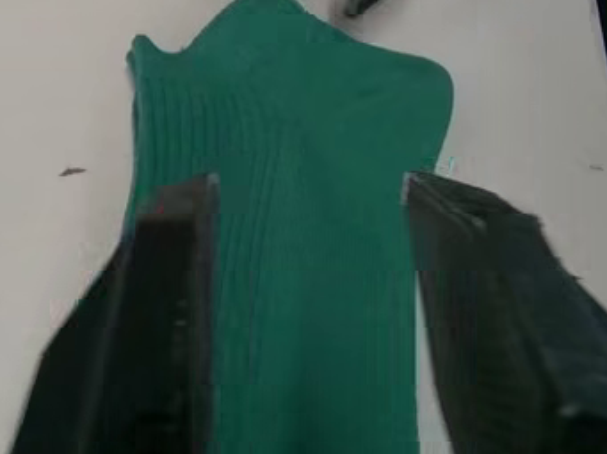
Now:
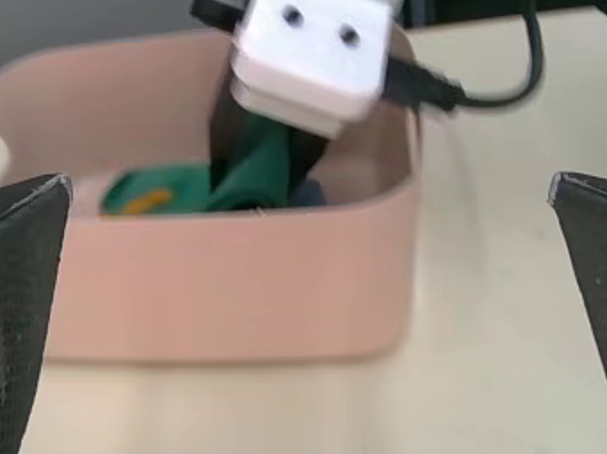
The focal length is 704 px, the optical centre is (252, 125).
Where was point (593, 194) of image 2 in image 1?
on the gripper
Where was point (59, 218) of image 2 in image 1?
on the gripper
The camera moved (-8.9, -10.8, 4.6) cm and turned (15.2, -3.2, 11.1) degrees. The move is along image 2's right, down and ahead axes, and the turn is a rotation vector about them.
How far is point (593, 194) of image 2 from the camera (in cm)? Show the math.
In image 1: it moves with the camera, so can't triangulate
Depth by eye ≈ 9.0 cm
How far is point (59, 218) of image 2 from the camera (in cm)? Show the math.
In image 1: it moves with the camera, so can't triangulate
Depth by eye ≈ 9.8 cm
